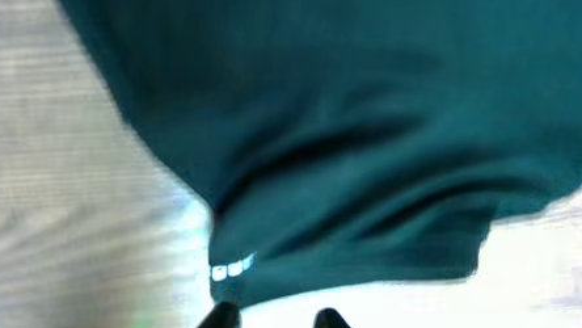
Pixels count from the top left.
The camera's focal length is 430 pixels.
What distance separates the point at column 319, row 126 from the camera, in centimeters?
Maybe 17.1 cm.
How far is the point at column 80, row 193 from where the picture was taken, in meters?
It's about 0.190 m away.
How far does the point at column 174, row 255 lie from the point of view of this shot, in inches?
About 8.7 in.
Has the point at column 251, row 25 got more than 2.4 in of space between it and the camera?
Yes.
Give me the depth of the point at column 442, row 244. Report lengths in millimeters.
Depth: 204 mm.
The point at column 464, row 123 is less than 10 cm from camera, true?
No.
